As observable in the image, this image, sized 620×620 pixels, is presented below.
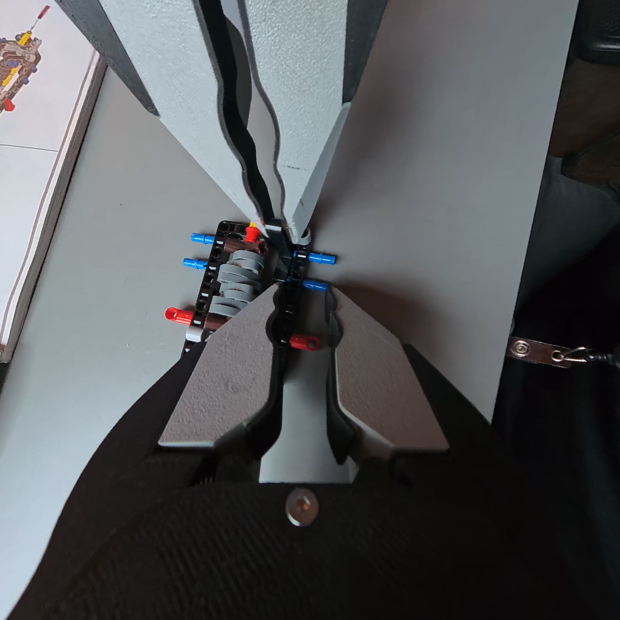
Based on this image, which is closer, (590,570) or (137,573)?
(137,573)

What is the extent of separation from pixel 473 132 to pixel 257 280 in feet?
0.507

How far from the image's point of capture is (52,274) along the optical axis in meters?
0.172

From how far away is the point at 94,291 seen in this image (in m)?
0.168

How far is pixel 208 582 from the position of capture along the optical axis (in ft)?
0.132

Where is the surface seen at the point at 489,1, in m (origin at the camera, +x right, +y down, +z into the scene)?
(0.113, -0.194, 0.179)

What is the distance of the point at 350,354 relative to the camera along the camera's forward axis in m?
0.090

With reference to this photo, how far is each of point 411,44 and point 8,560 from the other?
1.258 feet

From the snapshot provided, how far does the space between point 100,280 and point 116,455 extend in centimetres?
14.9

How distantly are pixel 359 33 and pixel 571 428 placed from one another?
21.7 cm

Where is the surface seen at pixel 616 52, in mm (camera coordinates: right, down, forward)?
(207, -174, 193)

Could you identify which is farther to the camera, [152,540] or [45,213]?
[45,213]

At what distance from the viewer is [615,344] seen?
152 millimetres

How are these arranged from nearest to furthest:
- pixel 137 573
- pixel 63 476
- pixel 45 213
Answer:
pixel 137 573
pixel 63 476
pixel 45 213

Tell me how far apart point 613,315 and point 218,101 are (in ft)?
0.759

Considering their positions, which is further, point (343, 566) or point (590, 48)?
point (590, 48)

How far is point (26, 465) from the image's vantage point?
0.501ft

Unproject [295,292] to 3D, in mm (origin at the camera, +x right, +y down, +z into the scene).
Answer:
(-8, -10, 152)

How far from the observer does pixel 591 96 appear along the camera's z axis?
901mm

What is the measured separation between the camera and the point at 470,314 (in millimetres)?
148

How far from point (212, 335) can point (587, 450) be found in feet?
0.680

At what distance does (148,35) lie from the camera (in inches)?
2.90

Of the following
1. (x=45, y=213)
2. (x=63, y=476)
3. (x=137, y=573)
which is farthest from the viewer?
(x=45, y=213)
